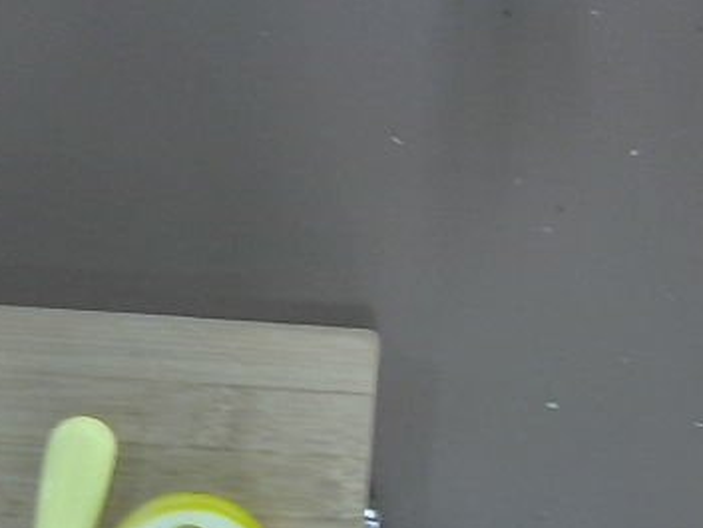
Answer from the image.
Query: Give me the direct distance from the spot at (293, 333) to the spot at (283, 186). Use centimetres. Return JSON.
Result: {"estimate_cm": 5.4}
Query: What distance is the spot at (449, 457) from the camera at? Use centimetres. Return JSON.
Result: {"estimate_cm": 33.9}
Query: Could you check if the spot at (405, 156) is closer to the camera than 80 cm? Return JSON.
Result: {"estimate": true}
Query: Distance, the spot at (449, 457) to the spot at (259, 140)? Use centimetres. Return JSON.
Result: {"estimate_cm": 13.5}
